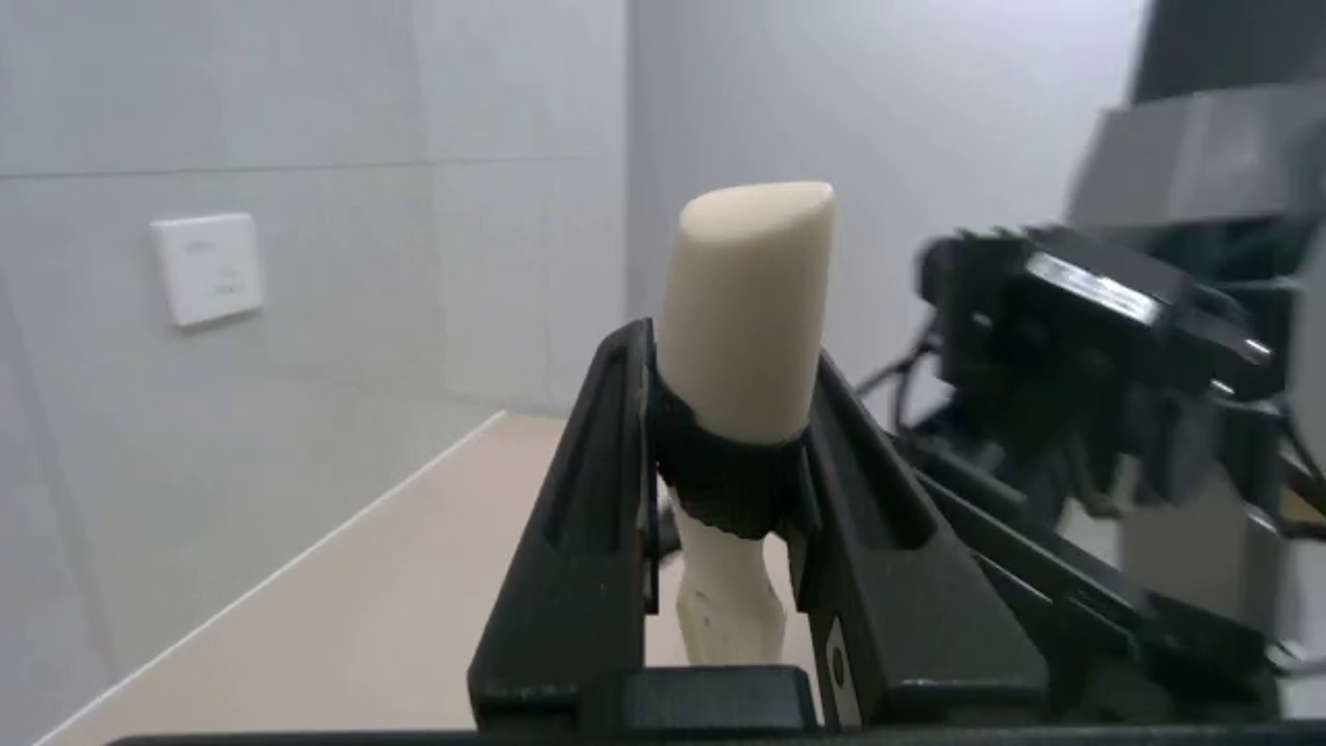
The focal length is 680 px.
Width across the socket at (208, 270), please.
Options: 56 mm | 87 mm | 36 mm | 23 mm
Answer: 87 mm
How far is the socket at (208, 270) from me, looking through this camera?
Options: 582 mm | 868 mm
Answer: 582 mm
